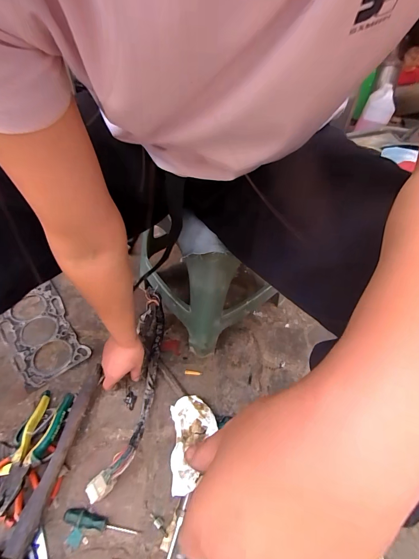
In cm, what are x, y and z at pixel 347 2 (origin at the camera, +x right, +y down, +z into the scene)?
(7.2, -14.5, 15.7)

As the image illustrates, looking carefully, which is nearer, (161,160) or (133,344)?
(161,160)

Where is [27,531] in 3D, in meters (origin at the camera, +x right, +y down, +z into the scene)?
(-0.263, 0.364, 0.432)

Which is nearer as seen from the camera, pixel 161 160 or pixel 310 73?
pixel 310 73

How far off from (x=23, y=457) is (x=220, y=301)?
42.4 centimetres

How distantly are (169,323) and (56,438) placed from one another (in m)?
0.326

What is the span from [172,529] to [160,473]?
0.081m

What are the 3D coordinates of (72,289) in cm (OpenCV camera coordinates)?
(-36.5, 2.8, 79.7)

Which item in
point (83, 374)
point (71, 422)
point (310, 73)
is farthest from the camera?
point (83, 374)

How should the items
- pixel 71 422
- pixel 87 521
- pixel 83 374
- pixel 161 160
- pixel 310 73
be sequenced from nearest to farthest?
pixel 310 73 < pixel 161 160 < pixel 87 521 < pixel 71 422 < pixel 83 374

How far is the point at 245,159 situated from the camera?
33.0cm

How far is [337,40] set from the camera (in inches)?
6.89

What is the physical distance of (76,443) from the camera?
1.781ft

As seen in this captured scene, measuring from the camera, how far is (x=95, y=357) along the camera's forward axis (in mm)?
657

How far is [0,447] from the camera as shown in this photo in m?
0.519

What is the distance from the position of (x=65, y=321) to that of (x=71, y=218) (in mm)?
505

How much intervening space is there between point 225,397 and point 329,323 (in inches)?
13.34

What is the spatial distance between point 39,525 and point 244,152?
604 mm

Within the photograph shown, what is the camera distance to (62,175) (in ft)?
0.863

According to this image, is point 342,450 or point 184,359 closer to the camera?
point 342,450

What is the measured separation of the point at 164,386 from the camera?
630 millimetres

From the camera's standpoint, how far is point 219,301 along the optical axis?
1.940 feet

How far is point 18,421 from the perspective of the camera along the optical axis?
0.564m
